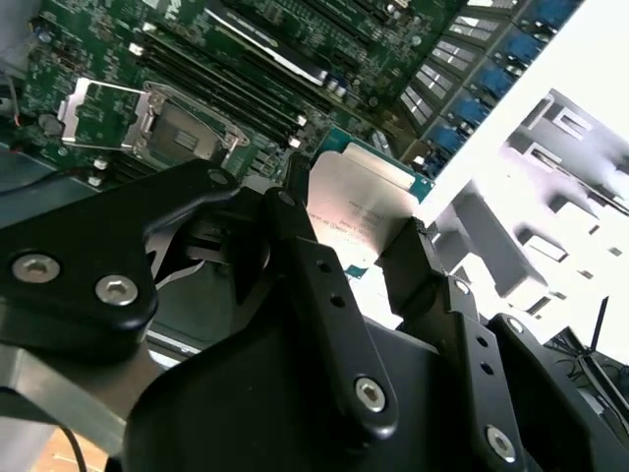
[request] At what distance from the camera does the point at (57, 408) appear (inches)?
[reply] The camera is 2.4 inches from the point at (57, 408).
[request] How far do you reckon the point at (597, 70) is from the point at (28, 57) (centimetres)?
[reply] Roughly 50.1 centimetres in a straight line.
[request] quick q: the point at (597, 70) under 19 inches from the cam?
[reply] yep
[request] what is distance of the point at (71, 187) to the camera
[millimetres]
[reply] About 371 millimetres from the camera.
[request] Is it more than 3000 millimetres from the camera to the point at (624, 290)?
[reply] nope
